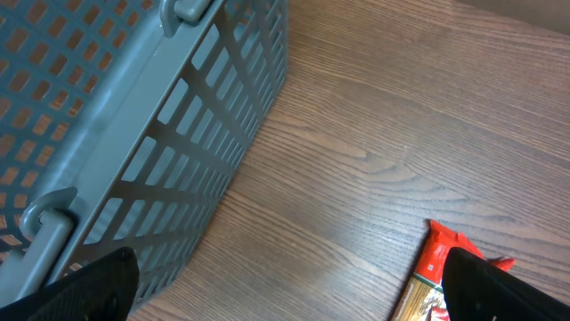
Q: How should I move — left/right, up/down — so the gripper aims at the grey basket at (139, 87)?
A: 7.0 cm left; 4.3 cm up
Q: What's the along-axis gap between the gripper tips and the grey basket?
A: 6.8 cm
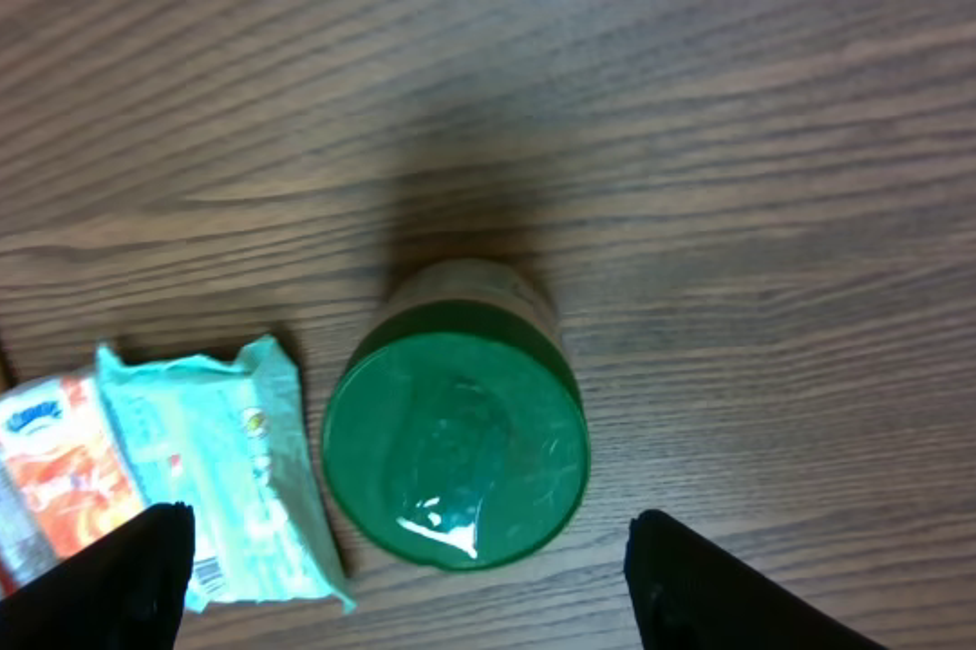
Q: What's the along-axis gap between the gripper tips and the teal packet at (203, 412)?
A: 10.8 cm
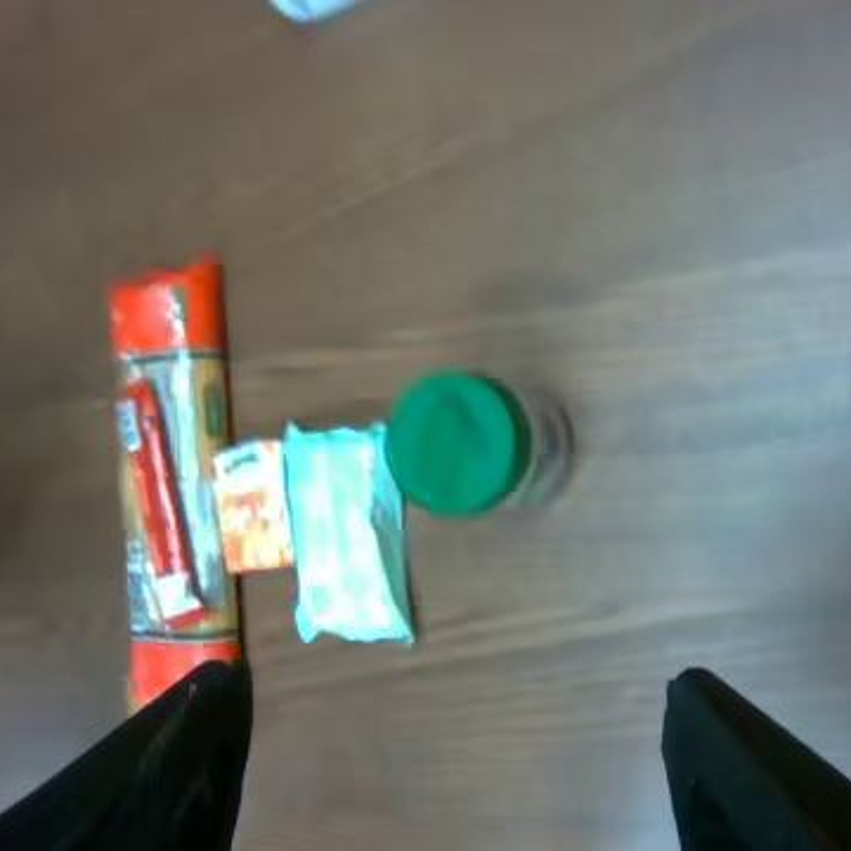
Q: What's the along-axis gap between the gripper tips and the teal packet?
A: 31.0 cm
